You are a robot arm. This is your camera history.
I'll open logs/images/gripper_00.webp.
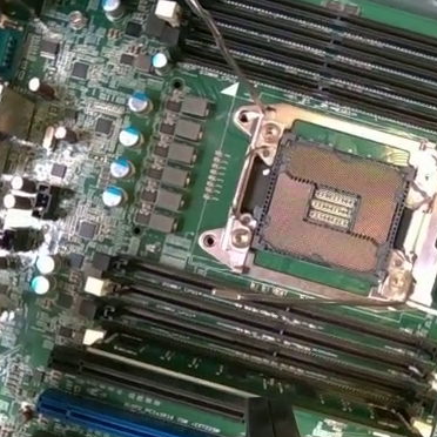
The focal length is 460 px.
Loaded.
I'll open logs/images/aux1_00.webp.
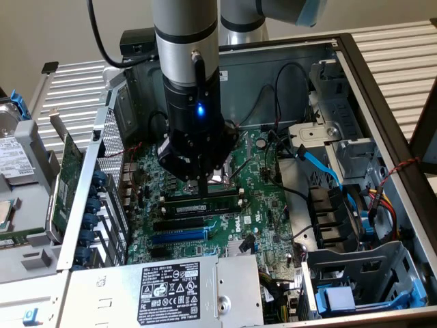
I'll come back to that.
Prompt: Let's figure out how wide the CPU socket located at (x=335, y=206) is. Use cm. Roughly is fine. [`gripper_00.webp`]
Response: 6 cm

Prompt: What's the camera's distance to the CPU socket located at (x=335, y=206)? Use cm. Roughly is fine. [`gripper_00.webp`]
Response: 20 cm

